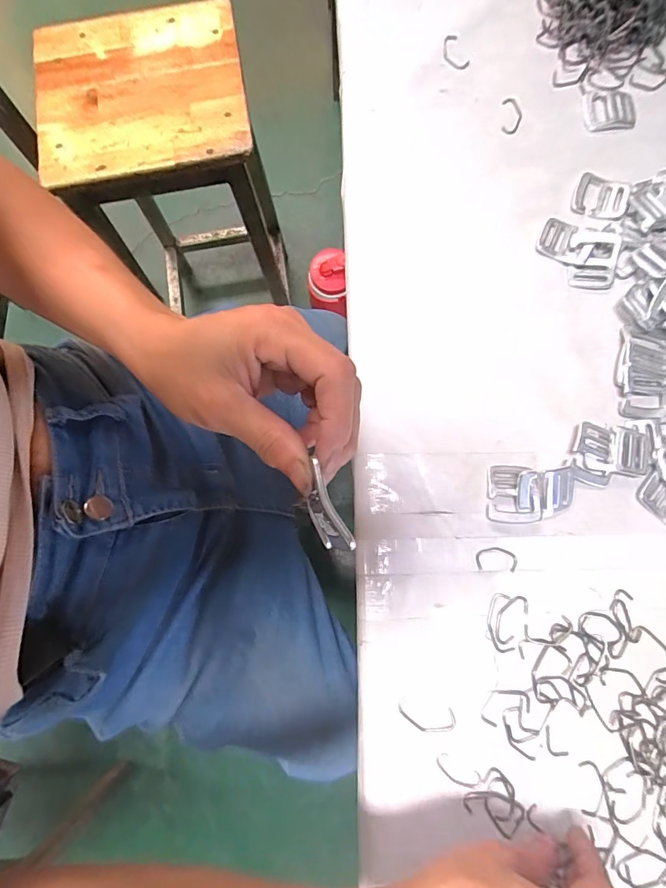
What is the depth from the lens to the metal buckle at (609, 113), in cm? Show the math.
Edges: (582, 111), (635, 111)
Actual size across the line of sight ~ 5.0 cm
Size in the image = 635 - 582 = 53 px
Focal length ~ 430 px
Distance = focal length * actual size / size in the image = 430 * 5.0 / 53 = 40.6 cm
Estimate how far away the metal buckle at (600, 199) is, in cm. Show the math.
Edges: (574, 191), (627, 207)
Actual size across the line of sight ~ 4.9 cm
Size in the image = sqrt((627 - 574)**2 + (207 - 191)**2) = 55 px
Distance = focal length * actual size / size in the image = 430 * 4.9 / 55 = 38.3 cm
